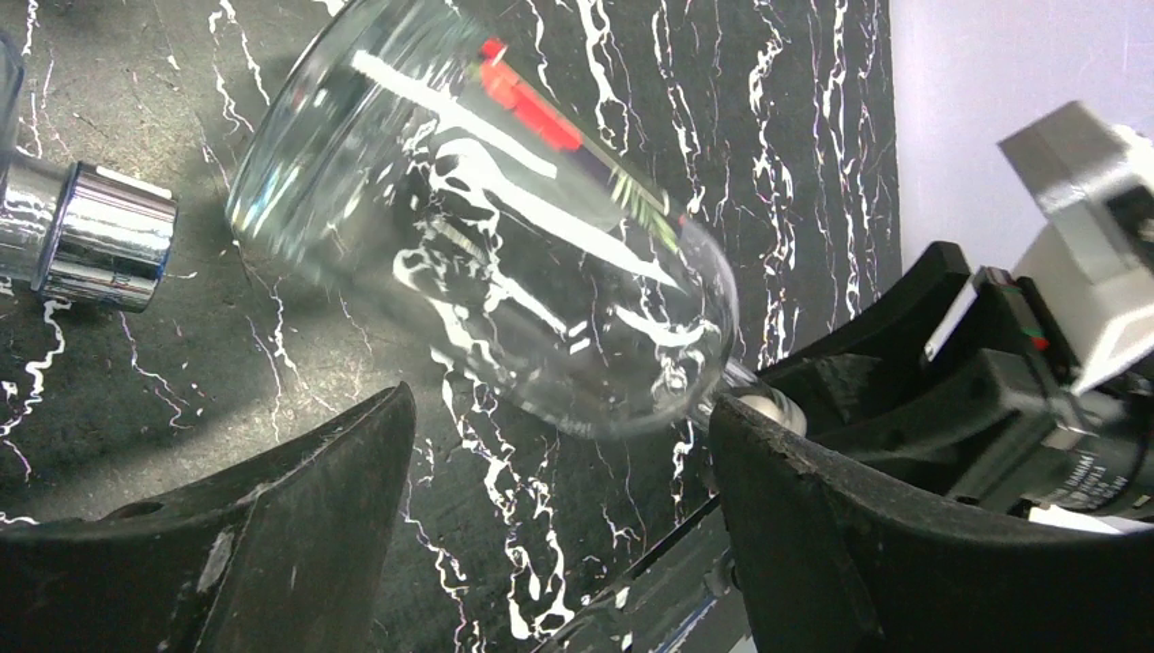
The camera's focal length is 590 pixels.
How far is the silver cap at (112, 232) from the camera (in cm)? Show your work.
True span ≈ 3.1 cm
Opposite edges: (91, 299), (131, 178)
Span in pixels = √((131 − 91)² + (299 − 178)²) = 127 px
Distance from the camera = focal length × true span ÷ span in pixels = 590 × 3.1 ÷ 127 = 14.4 cm
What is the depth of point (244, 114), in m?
0.201
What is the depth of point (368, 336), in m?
0.237
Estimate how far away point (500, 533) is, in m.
0.290
